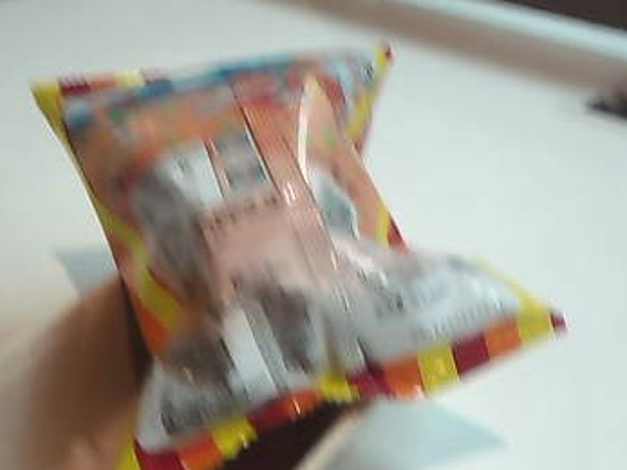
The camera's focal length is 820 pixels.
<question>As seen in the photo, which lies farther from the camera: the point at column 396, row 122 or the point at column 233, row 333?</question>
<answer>point at column 396, row 122</answer>
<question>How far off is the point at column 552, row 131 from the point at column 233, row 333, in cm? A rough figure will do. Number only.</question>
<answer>41</answer>
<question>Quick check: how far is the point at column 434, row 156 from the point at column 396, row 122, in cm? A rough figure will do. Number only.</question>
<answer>6</answer>
